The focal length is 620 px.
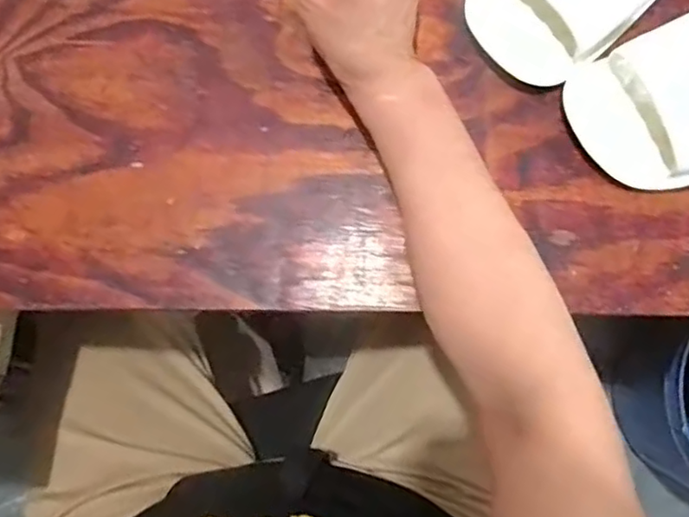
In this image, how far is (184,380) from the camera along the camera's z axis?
0.579m

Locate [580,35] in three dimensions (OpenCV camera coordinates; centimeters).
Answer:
(15.6, -14.7, 37.7)

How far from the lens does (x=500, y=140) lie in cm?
39.1

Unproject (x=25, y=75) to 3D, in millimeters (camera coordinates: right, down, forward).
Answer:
(-203, -122, 420)

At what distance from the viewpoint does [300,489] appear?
430 mm

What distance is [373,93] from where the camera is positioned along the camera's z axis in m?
0.346

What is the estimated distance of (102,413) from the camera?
55.6cm

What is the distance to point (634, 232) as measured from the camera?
37.7cm

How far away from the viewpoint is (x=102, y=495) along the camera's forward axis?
54.6 cm

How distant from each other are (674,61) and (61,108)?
1.302 feet

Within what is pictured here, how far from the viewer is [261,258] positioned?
1.274 ft

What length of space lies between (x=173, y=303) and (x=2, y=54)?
0.205 meters

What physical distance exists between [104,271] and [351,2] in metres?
0.216

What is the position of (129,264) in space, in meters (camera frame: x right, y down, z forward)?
(-0.125, 0.000, 0.393)

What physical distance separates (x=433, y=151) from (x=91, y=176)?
0.216 metres

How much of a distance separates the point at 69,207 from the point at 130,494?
0.258 metres

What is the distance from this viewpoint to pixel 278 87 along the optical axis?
408 mm

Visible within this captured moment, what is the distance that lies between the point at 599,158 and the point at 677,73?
74mm
